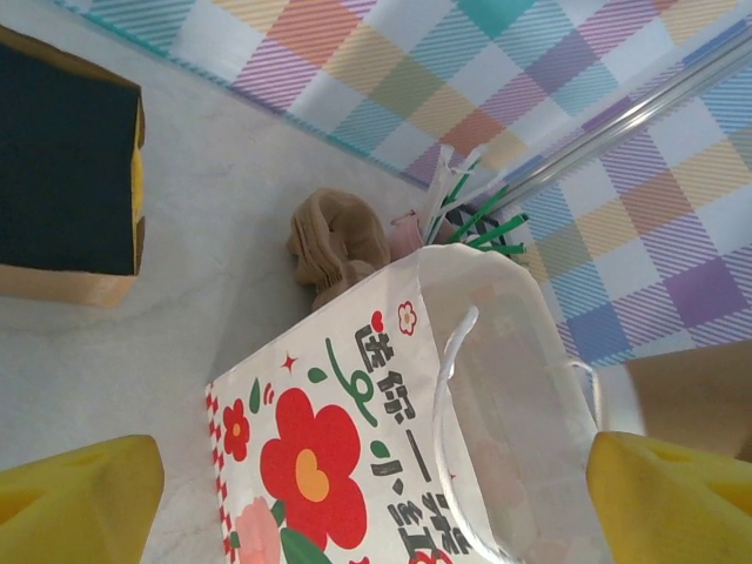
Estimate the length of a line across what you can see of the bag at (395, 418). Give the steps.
True size ≈ 28.8 cm
Edge pixels: (212, 440), (583, 397)
Size in the image = √((583 − 212)² + (440 − 397)²) = 373 px
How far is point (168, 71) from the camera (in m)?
0.547
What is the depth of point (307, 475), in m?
0.294
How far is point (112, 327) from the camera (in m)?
0.375
